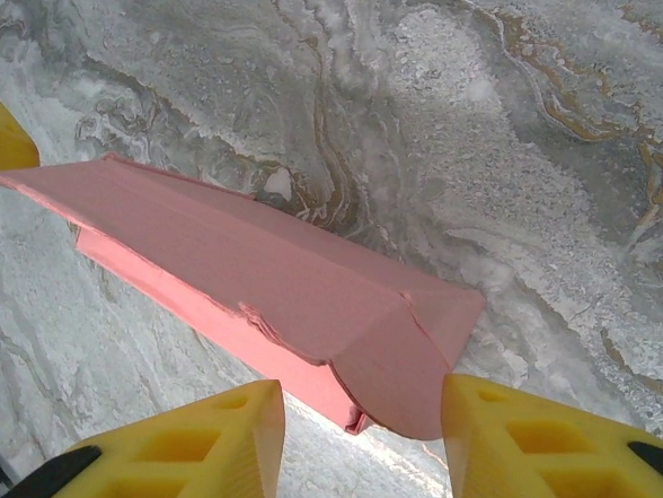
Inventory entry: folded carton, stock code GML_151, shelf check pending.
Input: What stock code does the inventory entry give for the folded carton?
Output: GML_151
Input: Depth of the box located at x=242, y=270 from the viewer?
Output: 12.0 centimetres from the camera.
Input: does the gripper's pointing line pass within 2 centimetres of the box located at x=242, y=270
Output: No.
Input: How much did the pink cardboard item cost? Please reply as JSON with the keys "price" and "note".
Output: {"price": null, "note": "The price can't be told from the photo."}
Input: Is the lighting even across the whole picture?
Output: No, it is brighter near the bottom centre, where the surface looks almost washed out.
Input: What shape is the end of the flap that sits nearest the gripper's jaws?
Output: It has a rounded, curved edge, like a tongue.
